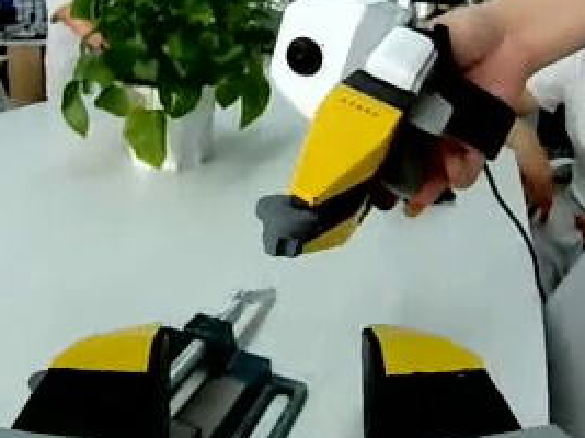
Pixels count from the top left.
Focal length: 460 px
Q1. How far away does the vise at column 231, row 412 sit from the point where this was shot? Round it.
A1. 0.26 m, roughly.

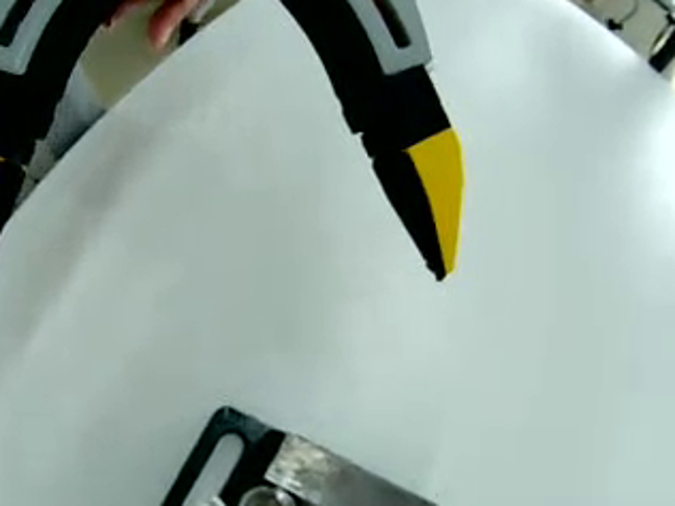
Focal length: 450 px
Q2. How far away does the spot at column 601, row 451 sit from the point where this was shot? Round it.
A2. 0.24 m, roughly.

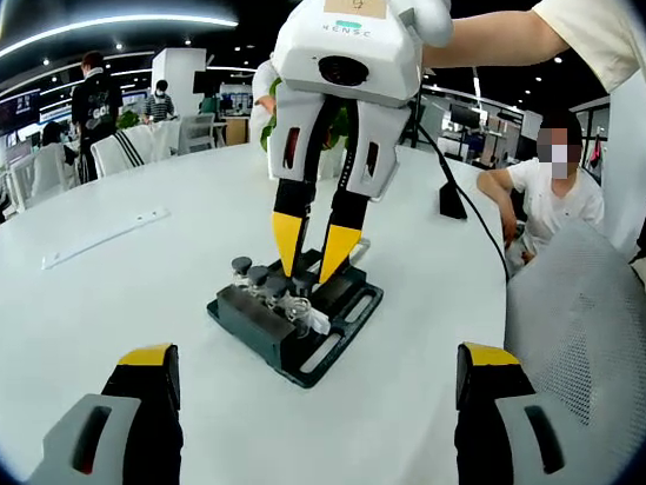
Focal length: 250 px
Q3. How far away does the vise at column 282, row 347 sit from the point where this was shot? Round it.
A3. 0.18 m, roughly.

